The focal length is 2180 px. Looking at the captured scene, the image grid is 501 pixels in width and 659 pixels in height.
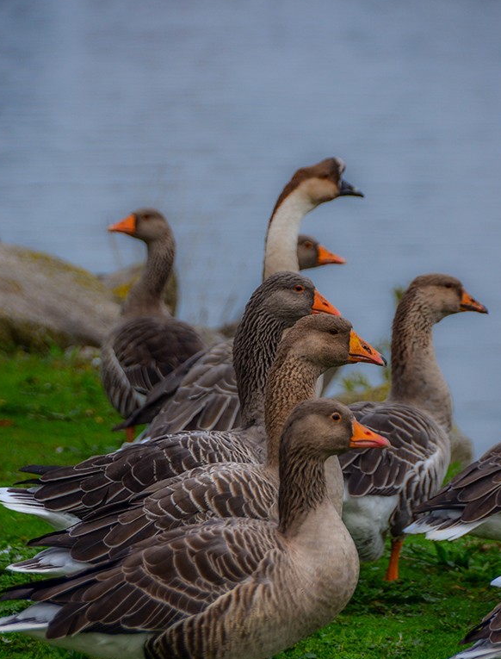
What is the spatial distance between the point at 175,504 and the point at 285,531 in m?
0.61

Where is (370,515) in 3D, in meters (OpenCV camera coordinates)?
(0.70, 1.09, 12.74)

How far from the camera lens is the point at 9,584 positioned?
12.0 m

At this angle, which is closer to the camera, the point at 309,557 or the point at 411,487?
the point at 309,557

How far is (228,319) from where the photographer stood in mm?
30172

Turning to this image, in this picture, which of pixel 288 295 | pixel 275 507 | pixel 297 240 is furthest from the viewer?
pixel 297 240

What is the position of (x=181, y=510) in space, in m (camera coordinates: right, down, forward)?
(-0.30, 0.79, 9.45)

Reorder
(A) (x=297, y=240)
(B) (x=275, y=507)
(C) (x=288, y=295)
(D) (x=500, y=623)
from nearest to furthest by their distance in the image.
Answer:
1. (D) (x=500, y=623)
2. (B) (x=275, y=507)
3. (C) (x=288, y=295)
4. (A) (x=297, y=240)

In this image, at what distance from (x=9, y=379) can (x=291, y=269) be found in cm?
513

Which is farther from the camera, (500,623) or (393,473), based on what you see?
(393,473)

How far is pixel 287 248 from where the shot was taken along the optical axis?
17.3 m

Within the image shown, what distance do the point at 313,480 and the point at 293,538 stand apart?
281 mm

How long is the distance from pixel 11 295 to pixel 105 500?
13.6 metres

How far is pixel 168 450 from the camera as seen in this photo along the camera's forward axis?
36.2 ft

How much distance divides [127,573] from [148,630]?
0.86 ft

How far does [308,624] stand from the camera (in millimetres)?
8741

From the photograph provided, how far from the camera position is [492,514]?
1151 cm

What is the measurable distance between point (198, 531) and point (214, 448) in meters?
2.40

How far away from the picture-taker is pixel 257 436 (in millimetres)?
12109

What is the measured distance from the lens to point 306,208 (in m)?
17.8

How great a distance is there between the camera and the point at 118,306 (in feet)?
86.9

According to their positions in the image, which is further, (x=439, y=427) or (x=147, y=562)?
(x=439, y=427)

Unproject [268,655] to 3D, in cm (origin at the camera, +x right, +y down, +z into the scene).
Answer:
(7, 133, 885)
